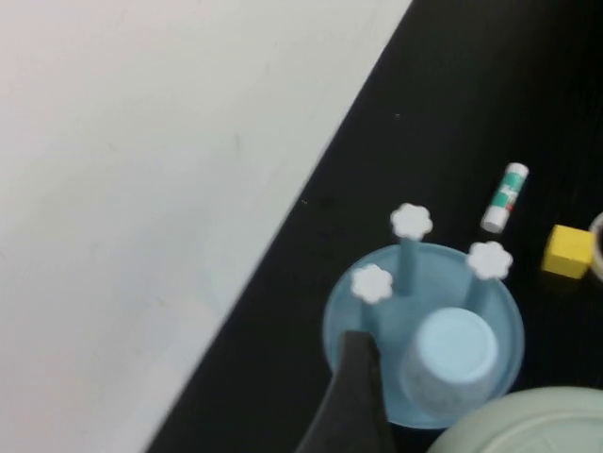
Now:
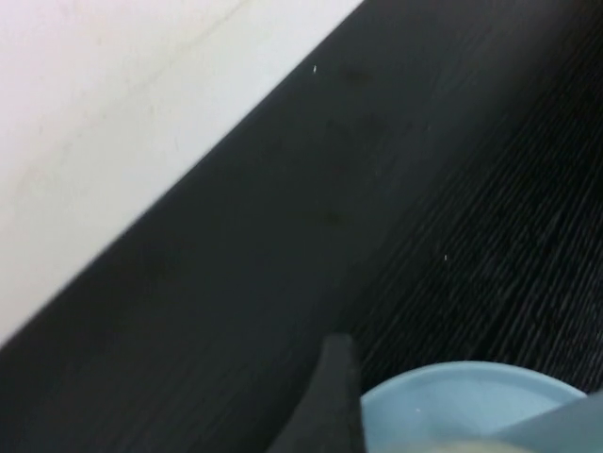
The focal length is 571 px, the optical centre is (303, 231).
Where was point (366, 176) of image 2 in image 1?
[338, 264]
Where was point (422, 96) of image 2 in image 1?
[360, 208]
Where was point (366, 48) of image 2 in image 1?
[324, 186]
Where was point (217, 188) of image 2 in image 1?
[261, 290]
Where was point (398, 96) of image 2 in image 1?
[347, 211]
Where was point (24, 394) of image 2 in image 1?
[196, 420]
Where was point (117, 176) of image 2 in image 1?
[212, 306]
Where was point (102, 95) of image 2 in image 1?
[200, 280]
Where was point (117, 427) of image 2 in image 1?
[244, 426]
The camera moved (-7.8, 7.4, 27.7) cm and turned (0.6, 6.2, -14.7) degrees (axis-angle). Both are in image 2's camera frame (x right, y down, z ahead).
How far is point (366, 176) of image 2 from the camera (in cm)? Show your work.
In image 1: (338, 264)
Lens distortion: small
Without the rotation = (338, 264) rotated by (-0.6, -6.2, 14.7) degrees = (267, 270)
Shift in x = 267 - 366 = -99 px
Pixels from centre = 267 - 303 = -36 px
Depth = (focal length * move right - pixels from centre * move ahead) / shift = (571 * (-7.8) - (-36) * 27.7) / (-99) = (-4453.8 - (-997.2)) / (-99) = -3456.6 / (-99) = 34.9 cm
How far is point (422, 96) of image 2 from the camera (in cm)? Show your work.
In image 1: (360, 208)
Lens distortion: small
Without the rotation = (360, 208) rotated by (-0.6, -6.2, 14.7) degrees = (302, 221)
Shift in y = 221 - 96 = 125 px
Pixels from centre = 221 - 231 = -10 px
Depth = (focal length * move down - pixels from centre * move ahead) / shift = (571 * 7.4 - (-10) * 27.7) / 125 = (4225.4 - (-277)) / 125 = 4502.4 / 125 = 36.0 cm
